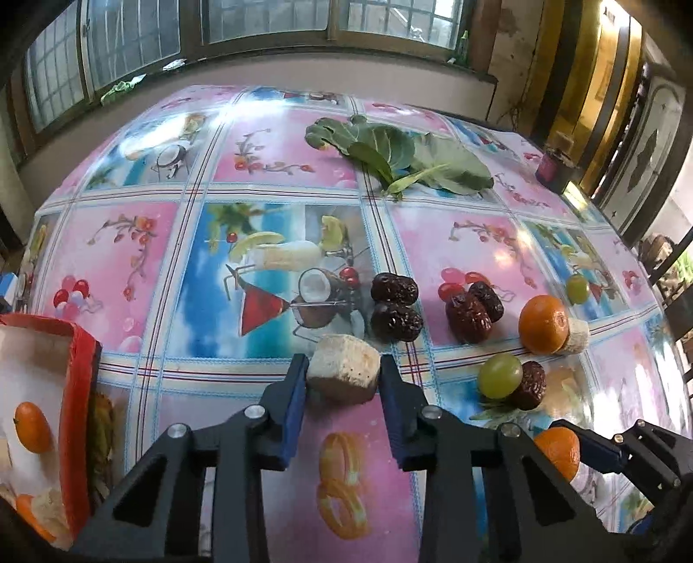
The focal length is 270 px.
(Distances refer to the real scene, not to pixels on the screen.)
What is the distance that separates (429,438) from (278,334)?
0.307 ft

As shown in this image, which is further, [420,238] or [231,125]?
[231,125]

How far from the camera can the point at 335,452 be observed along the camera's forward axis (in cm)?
10.5

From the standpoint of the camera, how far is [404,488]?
9.6cm

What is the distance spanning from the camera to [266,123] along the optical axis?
0.232 metres

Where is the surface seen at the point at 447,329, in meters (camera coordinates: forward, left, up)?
(0.146, -0.060, -0.021)

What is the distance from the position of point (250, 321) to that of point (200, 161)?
0.541ft

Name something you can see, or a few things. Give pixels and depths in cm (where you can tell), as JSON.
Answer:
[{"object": "red-rimmed white tray", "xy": [80, 389]}, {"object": "pale banana chunk", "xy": [344, 368], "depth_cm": 10.1}]

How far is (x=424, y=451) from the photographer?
0.218ft

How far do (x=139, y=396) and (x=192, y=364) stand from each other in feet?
0.131

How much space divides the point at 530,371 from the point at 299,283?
0.472 feet

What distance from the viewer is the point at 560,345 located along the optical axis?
0.119 metres

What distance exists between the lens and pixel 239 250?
0.168m

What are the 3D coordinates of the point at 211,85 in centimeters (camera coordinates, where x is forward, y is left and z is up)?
(29.2, 21.3, 33.2)

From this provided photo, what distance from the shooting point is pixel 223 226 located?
0.578 feet

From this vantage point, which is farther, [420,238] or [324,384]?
[420,238]

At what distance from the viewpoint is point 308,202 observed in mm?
199

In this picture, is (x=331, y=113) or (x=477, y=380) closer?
(x=477, y=380)
